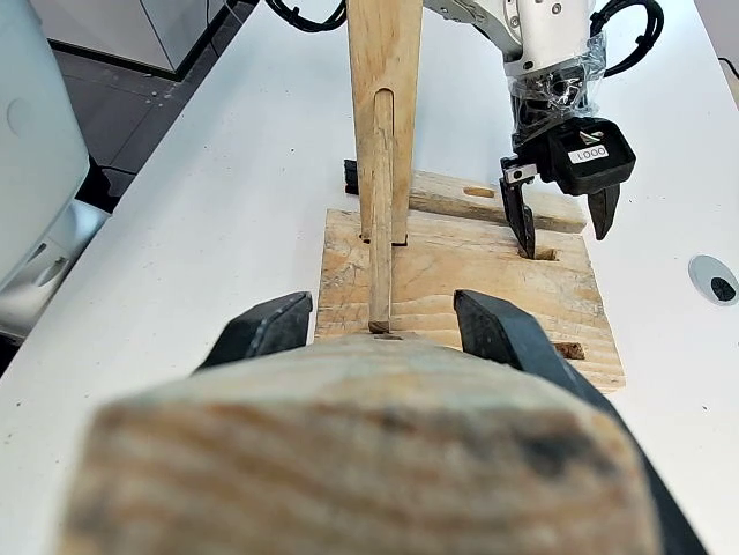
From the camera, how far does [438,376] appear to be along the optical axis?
67 millimetres

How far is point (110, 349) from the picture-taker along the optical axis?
247 millimetres

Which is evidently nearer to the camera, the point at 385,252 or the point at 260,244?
the point at 385,252

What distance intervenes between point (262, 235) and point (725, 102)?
68.8 centimetres

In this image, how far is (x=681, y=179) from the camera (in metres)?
0.41

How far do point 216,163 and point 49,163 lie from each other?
0.14 meters

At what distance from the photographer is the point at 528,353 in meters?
0.07

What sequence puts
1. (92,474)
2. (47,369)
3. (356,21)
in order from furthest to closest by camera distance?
(47,369) > (356,21) > (92,474)

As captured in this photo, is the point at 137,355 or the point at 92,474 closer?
the point at 92,474

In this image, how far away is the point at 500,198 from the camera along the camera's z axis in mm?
339

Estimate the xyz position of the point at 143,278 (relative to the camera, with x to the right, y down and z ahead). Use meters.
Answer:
(-0.179, -0.011, 0.272)

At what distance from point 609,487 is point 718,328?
1.304 feet

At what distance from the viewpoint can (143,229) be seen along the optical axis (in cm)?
28.9

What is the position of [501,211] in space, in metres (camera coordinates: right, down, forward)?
(0.119, -0.077, 0.329)

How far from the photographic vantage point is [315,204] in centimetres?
32.4

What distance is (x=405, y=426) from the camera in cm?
5.7

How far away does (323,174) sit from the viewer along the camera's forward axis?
34.0 cm

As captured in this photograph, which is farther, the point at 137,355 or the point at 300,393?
the point at 137,355

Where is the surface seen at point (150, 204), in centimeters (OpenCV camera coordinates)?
(-19.2, -7.6, 29.9)

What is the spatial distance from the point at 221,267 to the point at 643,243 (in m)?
0.41

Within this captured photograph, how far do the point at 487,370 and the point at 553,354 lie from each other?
15mm

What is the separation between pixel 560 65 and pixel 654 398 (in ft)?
0.88

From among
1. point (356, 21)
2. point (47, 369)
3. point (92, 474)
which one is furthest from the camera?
point (47, 369)
